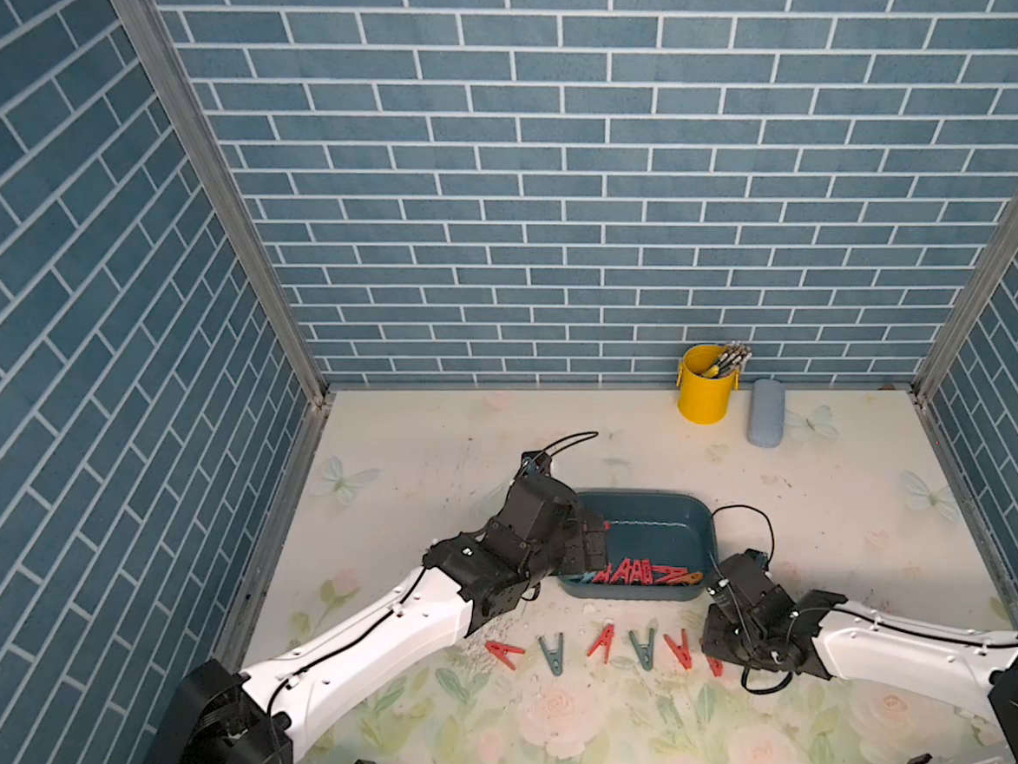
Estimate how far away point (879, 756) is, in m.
0.819
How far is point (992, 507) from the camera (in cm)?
107.5
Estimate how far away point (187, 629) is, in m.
0.883
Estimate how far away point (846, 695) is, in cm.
86.8
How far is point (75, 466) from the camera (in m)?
0.687
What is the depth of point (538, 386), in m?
1.278
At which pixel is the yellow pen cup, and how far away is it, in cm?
(705, 397), 114.8 cm
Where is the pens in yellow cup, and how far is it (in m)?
(731, 359), 1.049 m
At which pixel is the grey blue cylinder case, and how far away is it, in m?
(766, 417), 1.164 m
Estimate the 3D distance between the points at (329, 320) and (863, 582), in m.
1.005
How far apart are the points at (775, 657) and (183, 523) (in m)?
0.788
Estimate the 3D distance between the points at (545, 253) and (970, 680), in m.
0.828
